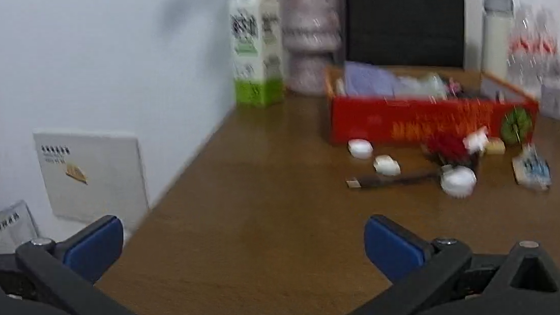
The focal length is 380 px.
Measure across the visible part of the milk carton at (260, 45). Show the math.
Physical size ≈ 9.6 cm
Edges: (232, 47), (281, 44)
Apparent size = √((281 − 232)² + (47 − 44)²) = 49 px
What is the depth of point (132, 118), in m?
1.056
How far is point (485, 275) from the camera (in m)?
0.079
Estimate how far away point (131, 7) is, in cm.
94.9
